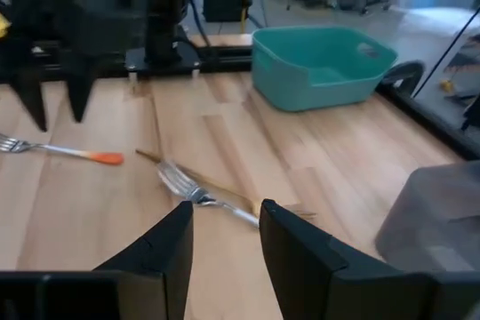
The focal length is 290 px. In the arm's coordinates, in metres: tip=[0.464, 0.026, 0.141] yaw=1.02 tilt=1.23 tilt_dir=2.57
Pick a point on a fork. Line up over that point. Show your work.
Fork: at (10, 145)
Spot straight below the gripper: below the picture
Offset right in the picture ≈ -0.238 m
Offset up in the picture ≈ 0.207 m
Picture right, in the arm's axes = (cos(yaw), sin(yaw)) = (cos(1.02), sin(1.02)) = (0.523, 0.852)
Picture up, in the arm's axes = (-sin(yaw), cos(yaw)) = (-0.852, 0.523)
Move = offset right × picture right + offset up × picture up = -0.238 × (0.523, 0.852) + 0.207 × (-0.852, 0.523) = (-0.301, -0.095) m
Goal = tip + move = (0.464, 0.026) + (-0.301, -0.095) = (0.163, -0.069) m
Distance to move = √((-0.301)² + (-0.095)²) = 0.316 m
Lined up before moving (within 0.02 m)? 0.316 ≥ 0.02, so no
